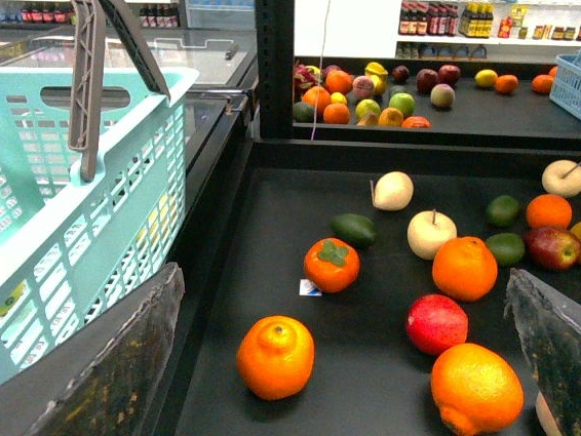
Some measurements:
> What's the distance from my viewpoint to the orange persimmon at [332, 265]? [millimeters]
Looks like 624 mm.
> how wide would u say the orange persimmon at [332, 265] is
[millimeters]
Close to 84 mm.
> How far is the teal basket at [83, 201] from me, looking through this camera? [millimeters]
Roughly 237 mm.
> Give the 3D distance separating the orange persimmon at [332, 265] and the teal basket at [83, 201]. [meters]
0.434 m or so.
